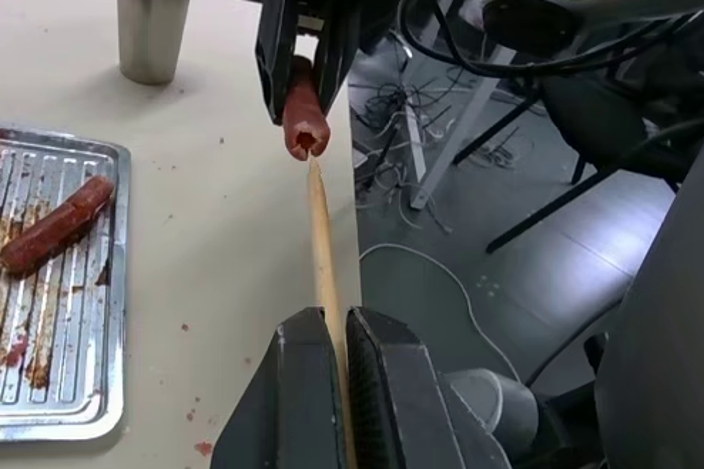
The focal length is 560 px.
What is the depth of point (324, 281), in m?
0.114
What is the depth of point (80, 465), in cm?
23.4
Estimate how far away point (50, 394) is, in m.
0.254
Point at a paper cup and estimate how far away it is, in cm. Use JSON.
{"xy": [153, 22], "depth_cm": 43.1}
